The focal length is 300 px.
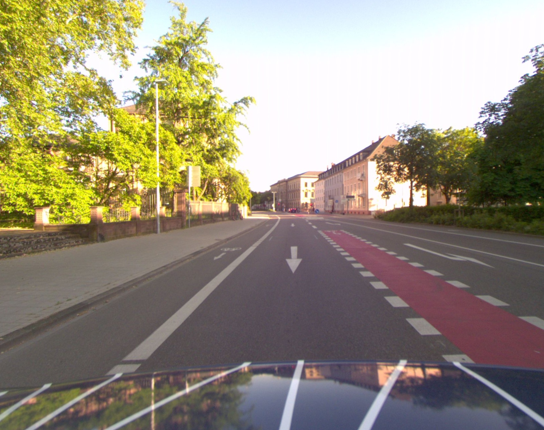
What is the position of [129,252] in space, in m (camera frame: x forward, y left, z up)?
(11.45, 4.99, -1.32)

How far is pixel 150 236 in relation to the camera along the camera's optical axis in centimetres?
1696

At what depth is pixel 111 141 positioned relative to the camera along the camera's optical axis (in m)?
16.2

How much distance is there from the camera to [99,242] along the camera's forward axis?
1322 centimetres

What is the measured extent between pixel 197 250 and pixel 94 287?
5.30 m

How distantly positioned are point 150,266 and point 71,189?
10231 mm

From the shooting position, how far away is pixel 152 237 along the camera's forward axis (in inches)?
649

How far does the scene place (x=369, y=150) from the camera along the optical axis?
6434cm

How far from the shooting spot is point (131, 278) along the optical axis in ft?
24.5

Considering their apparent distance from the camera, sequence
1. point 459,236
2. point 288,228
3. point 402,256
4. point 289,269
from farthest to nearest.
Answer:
point 288,228
point 459,236
point 402,256
point 289,269

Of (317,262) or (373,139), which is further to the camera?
(373,139)

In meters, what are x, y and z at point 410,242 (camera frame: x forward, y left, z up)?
(12.71, -6.11, -1.21)

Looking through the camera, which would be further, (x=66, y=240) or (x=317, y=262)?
(x=66, y=240)

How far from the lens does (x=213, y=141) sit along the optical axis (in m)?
31.5

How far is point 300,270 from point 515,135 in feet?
48.2

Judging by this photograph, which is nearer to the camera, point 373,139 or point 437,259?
point 437,259

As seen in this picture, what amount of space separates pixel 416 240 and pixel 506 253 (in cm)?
417

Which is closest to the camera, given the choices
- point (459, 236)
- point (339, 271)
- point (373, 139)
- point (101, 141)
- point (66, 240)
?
point (339, 271)

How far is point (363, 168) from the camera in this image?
62.0 meters

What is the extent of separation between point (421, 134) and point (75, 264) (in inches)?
1160

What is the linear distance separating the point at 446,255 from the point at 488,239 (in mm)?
6594

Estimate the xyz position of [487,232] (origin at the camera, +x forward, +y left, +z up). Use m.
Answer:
(17.72, -13.56, -1.14)

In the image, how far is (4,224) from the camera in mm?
18205
